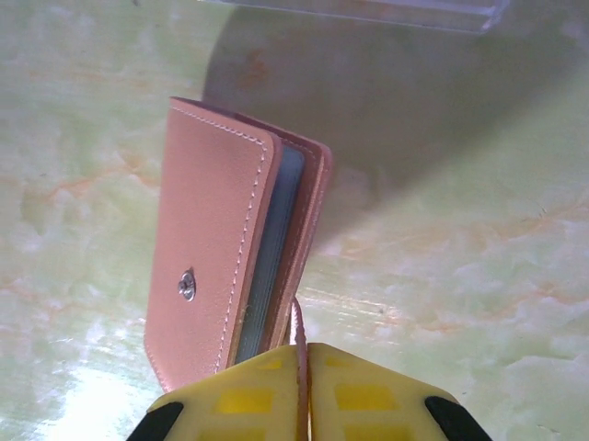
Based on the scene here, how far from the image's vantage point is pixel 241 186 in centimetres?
8.7

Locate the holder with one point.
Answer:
(216, 249)

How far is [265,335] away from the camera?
0.314 feet

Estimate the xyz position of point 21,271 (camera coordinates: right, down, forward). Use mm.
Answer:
(-134, 25, 172)

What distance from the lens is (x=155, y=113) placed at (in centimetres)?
14.1

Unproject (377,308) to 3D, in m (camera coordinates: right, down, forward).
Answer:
(0.035, 0.037, 0.154)

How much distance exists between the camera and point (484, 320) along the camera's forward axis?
14.9 cm

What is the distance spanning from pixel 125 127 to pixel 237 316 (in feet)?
0.325

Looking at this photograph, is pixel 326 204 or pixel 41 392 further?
pixel 41 392

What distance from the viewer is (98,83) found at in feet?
0.461

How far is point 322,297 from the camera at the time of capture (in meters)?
0.156

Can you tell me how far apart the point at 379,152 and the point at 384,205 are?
21 millimetres

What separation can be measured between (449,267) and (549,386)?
0.238ft

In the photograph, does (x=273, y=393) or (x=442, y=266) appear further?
(x=442, y=266)

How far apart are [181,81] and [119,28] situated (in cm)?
3.0

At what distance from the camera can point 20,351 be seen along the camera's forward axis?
0.614 feet

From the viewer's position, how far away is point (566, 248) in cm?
13.6

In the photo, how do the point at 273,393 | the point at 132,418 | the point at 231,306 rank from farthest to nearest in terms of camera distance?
the point at 132,418 > the point at 231,306 > the point at 273,393
